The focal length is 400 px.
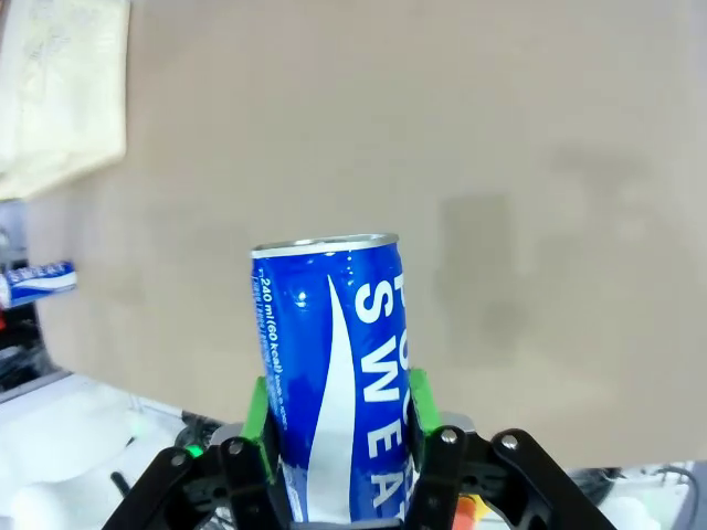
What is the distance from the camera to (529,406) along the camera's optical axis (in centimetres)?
30.8

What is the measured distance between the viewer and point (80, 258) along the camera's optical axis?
0.514 metres

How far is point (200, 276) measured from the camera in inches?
16.42

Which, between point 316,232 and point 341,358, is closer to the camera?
point 341,358

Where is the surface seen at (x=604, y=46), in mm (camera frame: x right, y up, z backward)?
(200, 180, -232)

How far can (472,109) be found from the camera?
285 millimetres

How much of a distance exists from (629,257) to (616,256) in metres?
0.011

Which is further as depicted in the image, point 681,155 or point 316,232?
point 316,232

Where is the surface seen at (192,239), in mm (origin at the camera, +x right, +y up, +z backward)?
(-177, 38, -412)

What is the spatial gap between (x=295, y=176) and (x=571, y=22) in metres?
0.279

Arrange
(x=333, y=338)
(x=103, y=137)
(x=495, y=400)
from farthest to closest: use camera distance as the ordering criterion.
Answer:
(x=103, y=137)
(x=495, y=400)
(x=333, y=338)

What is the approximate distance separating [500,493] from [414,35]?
0.325 metres

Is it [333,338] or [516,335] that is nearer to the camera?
[333,338]

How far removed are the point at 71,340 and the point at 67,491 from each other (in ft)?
0.907

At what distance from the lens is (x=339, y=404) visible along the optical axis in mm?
115

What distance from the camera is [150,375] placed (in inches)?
19.24

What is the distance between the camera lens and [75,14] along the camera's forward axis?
316mm

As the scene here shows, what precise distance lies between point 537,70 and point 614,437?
1.057 ft

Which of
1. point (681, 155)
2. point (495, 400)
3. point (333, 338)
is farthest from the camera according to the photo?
point (495, 400)

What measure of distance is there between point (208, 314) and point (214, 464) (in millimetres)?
341

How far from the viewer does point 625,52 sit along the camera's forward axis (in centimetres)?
22.6

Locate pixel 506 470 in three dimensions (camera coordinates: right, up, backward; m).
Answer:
(0.043, -0.056, -0.096)

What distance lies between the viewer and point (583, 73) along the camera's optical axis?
0.803ft
